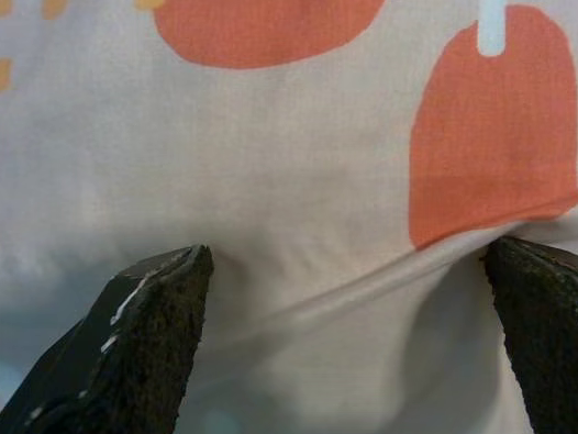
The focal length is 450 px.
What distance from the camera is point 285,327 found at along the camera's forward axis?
11.0cm

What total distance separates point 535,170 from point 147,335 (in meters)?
0.08

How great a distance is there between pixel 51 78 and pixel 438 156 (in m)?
0.10

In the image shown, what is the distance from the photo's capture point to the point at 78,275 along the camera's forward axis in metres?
0.12

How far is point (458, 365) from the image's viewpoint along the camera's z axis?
107mm

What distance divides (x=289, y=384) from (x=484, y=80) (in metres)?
0.09

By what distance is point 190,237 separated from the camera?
0.11m

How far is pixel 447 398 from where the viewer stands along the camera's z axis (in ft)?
0.35

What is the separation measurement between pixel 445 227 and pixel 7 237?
0.11 m

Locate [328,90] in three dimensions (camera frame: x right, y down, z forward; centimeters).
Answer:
(0.9, -2.8, 9.9)

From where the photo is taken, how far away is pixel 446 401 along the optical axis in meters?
0.11

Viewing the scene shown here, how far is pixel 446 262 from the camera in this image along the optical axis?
0.313 ft

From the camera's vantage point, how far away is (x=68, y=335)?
0.229ft

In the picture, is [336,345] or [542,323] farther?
[336,345]

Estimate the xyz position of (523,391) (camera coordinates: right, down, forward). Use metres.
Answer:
(0.046, 0.034, 0.084)

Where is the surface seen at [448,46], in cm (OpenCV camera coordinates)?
(3.6, -3.8, 9.6)

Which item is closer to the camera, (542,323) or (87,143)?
(542,323)

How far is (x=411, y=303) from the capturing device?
4.02 inches

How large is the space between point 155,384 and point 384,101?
0.07 metres

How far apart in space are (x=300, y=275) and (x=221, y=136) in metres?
0.04
